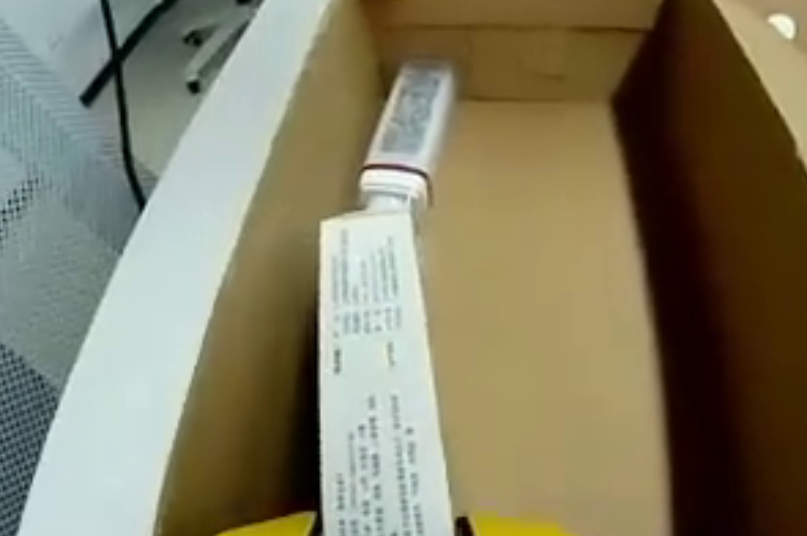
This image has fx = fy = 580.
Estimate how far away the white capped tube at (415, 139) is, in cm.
24.7
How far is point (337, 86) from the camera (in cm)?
21.6
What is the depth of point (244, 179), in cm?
28.3
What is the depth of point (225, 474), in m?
0.125
